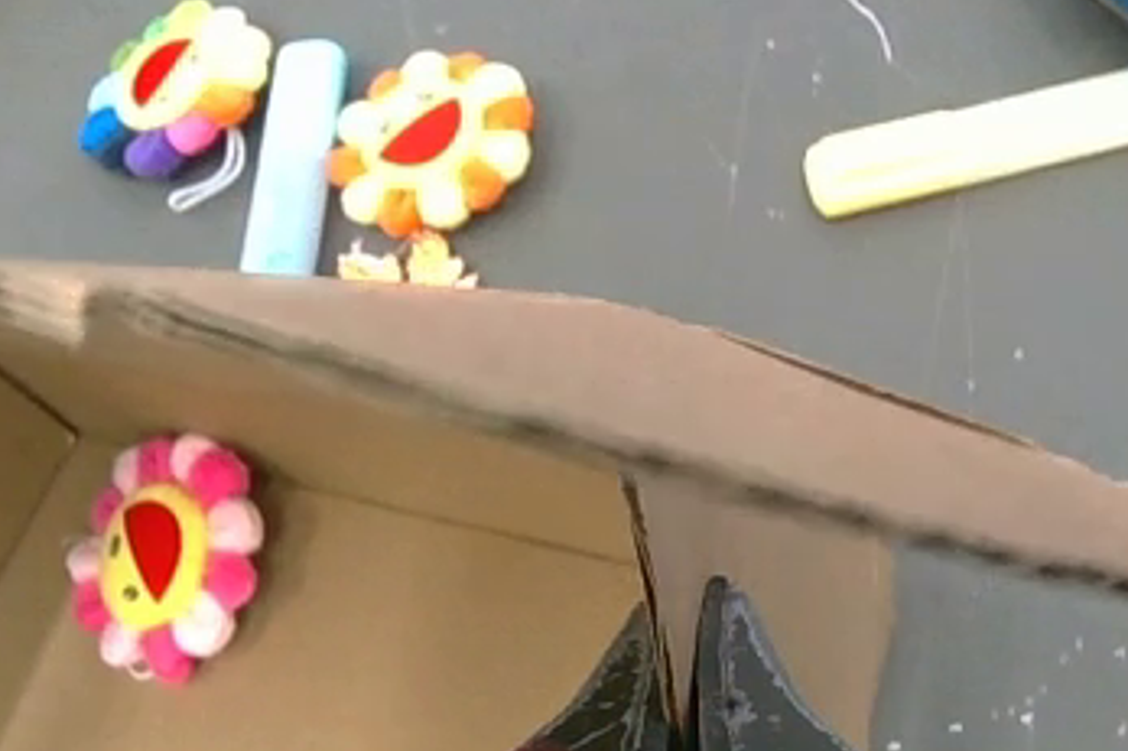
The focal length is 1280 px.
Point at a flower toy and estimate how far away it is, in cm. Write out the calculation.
Pixel: (160, 573)
Endpoints: (114, 666), (223, 448)
Span in the image = sqrt((223 - 114)**2 + (666 - 448)**2) = 244 px
Real span ~ 6.4 cm
Depth = focal length * real span / span in the image = 1280 * 6.4 / 244 = 33.6 cm
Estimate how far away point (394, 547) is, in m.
0.357
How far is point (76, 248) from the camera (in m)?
0.422
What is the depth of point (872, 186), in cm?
37.1
